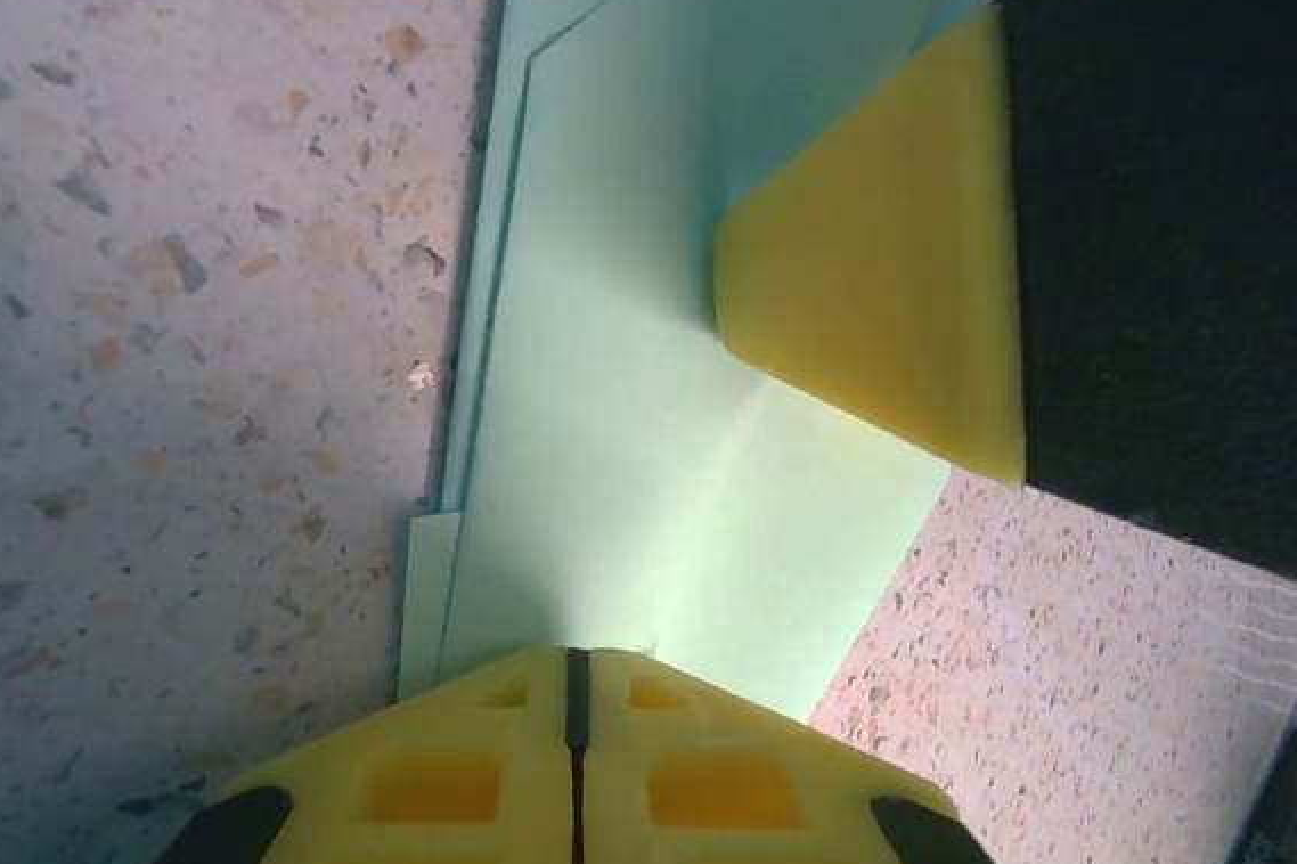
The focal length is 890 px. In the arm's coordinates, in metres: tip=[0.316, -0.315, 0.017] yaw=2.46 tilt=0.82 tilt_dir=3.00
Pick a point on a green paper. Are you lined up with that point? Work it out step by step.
Green paper: pixel (671, 507)
Where the gripper would land if lowered vertically: (541, 674)
Offset right in the picture ~ 0.016 m
Offset up in the picture ~ 0.017 m
Picture right, in the arm's axes = (cos(yaw), sin(yaw)) = (cos(2.46), sin(2.46)) = (-0.777, 0.630)
Picture up, in the arm's axes = (-sin(yaw), cos(yaw)) = (-0.630, -0.777)
Move = offset right * picture right + offset up * picture up = 0.016 * (-0.777, 0.630) + 0.017 * (-0.630, -0.777) = (-0.023, -0.003) m
Goal = tip + move = (0.316, -0.315) + (-0.023, -0.003) = (0.293, -0.318) m
Length of the move = sqrt((-0.023)**2 + (-0.003)**2) = 0.023 m
Lined up (within 0.02 m)? 0.023 >= 0.02, so no
